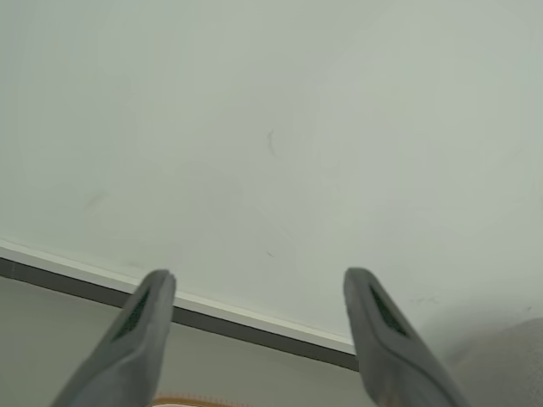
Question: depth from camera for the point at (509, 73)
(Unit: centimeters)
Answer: about 55.9cm

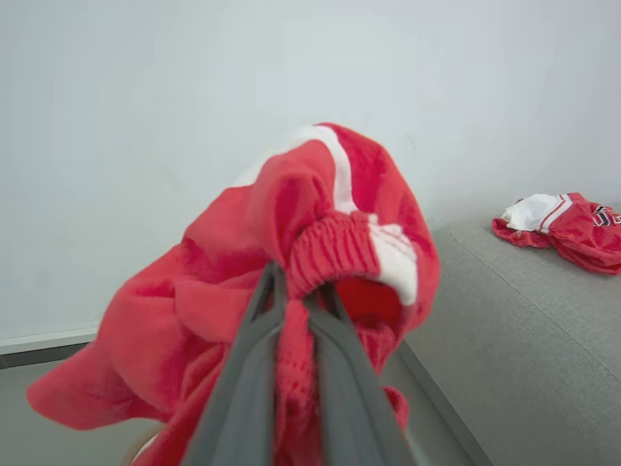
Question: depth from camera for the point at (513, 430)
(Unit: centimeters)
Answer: about 47.0cm

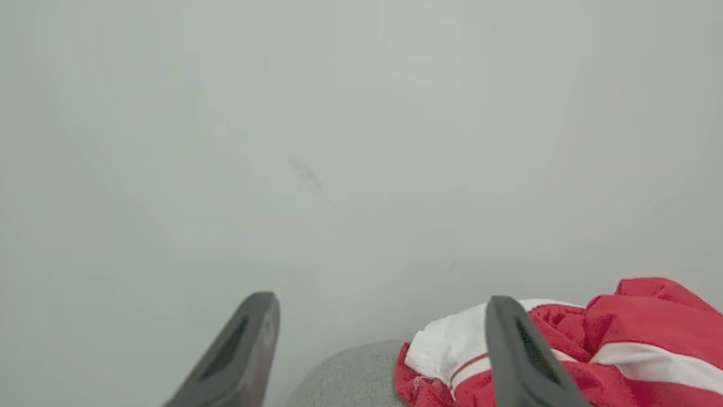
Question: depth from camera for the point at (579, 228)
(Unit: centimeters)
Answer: about 54.3cm

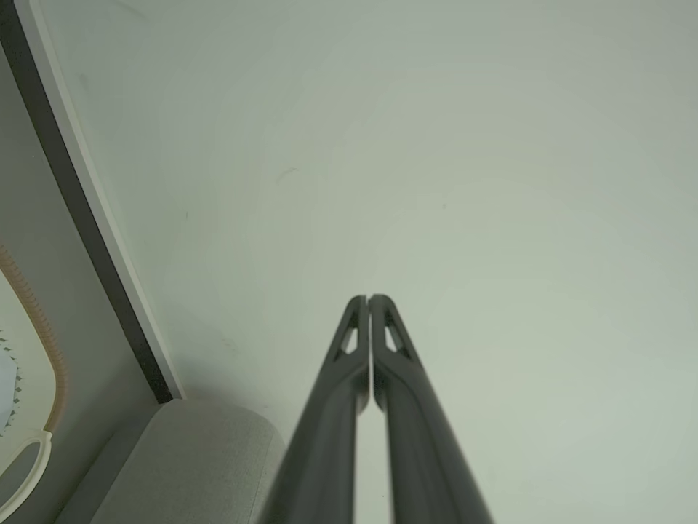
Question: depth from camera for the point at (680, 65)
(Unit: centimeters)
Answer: about 43.9cm

